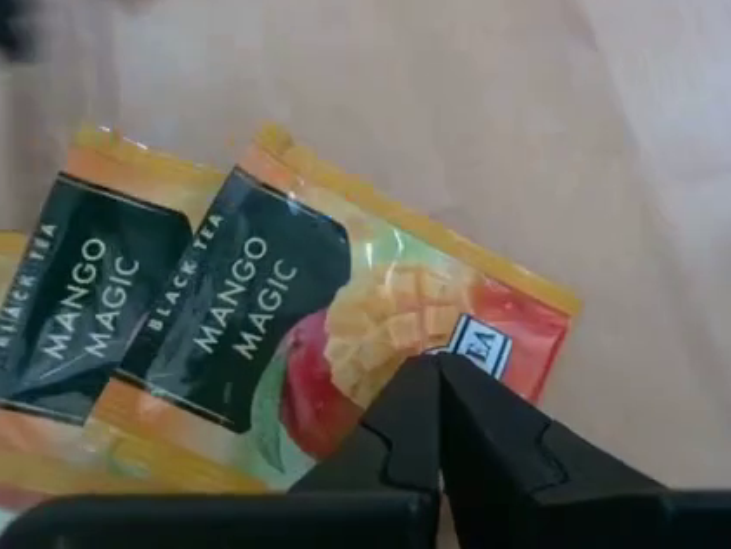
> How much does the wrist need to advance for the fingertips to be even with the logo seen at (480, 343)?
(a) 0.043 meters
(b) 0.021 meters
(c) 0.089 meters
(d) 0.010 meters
d
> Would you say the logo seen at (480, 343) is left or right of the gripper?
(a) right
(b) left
a
